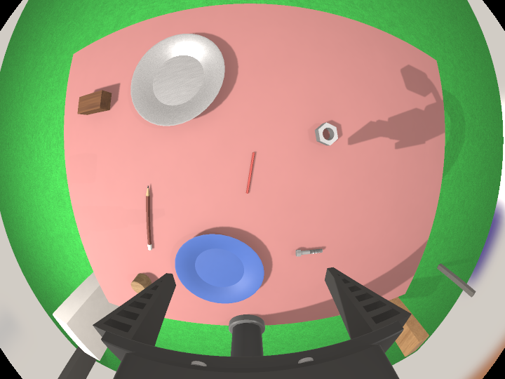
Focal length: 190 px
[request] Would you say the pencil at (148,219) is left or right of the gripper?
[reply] left
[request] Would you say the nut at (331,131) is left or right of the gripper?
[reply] right
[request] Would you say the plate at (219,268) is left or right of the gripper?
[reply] left
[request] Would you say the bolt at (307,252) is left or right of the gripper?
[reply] right
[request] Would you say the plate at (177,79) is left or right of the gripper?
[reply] left
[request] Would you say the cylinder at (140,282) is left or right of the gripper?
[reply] left
